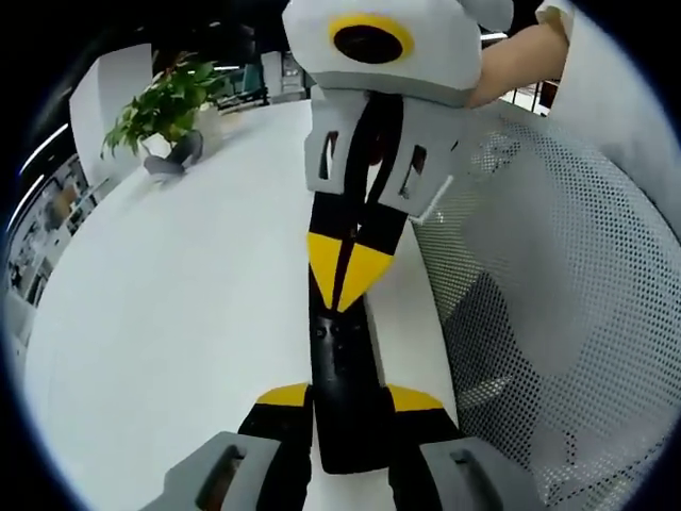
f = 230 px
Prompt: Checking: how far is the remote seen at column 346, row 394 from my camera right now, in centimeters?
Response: 11.1

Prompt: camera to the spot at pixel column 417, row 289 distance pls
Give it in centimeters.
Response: 16.9

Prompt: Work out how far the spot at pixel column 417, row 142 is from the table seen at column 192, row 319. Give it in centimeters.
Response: 19.9

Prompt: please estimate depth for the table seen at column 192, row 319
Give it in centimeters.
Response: 14.9

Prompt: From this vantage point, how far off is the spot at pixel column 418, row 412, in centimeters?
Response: 7.7

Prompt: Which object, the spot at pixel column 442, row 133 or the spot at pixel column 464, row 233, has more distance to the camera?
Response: spot at pixel column 464, row 233

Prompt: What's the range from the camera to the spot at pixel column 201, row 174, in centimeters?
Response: 34.4

